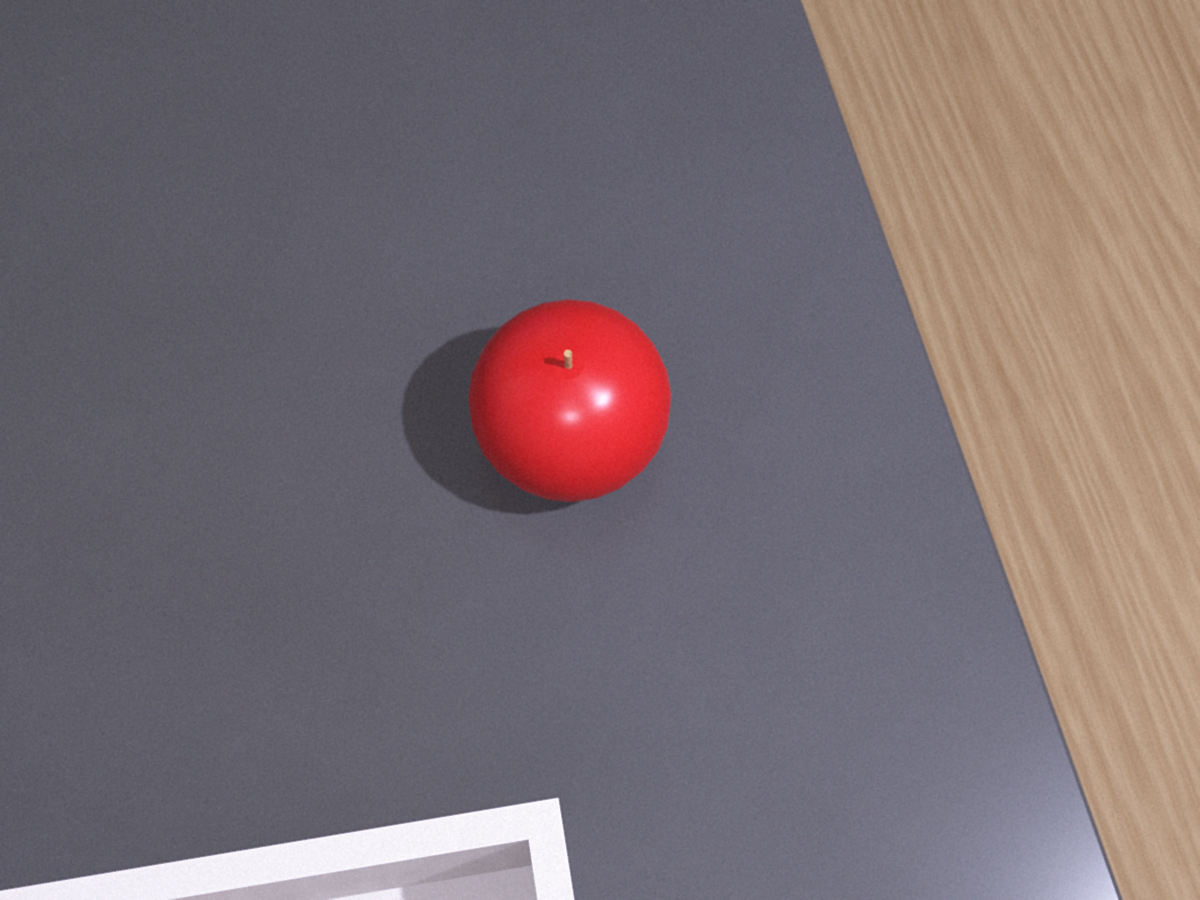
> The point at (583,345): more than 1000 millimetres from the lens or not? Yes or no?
no
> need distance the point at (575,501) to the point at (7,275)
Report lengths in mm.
about 234 millimetres
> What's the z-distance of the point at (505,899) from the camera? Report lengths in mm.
about 553 millimetres
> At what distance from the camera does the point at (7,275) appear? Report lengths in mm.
about 630 millimetres
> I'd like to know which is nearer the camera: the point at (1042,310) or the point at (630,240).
the point at (630,240)
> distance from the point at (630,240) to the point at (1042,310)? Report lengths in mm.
about 837 millimetres
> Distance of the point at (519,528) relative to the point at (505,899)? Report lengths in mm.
about 128 millimetres
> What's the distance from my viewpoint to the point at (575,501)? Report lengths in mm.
about 580 millimetres
